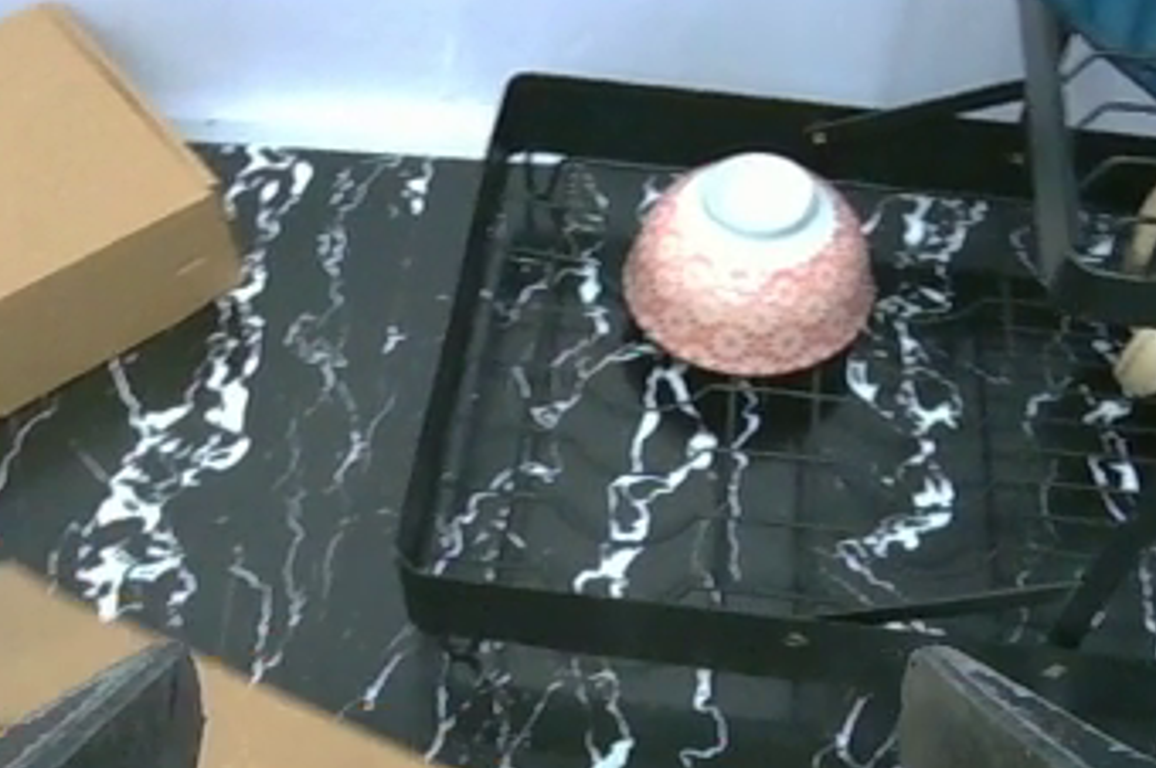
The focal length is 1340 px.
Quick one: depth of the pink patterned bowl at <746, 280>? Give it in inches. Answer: 22.9 in
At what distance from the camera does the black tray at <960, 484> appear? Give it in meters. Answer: 0.600 m
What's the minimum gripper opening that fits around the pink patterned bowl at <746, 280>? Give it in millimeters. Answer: 108 mm
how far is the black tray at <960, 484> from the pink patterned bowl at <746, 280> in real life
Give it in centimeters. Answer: 13.4 cm
